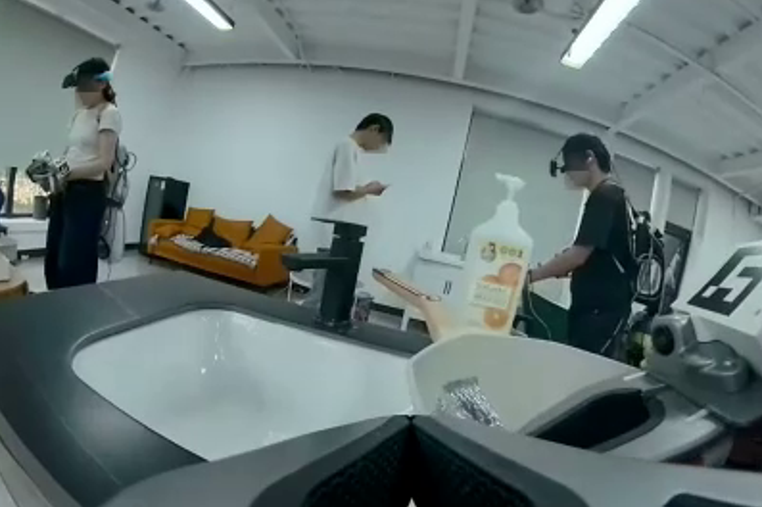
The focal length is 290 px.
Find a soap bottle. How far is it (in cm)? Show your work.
Location: (500, 246)
Edges: (467, 246), (529, 259)
Apparent span = √((529 - 467)² + (259 - 246)²) = 63 px
Actual span ≈ 9.7 cm
Depth = focal length × actual span / apparent span = 290 × 9.7 / 63 = 44.7 cm
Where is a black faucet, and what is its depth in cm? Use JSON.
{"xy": [340, 264], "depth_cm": 45.3}
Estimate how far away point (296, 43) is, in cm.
261.6
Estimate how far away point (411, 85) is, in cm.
297.4
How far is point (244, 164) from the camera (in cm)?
315.2
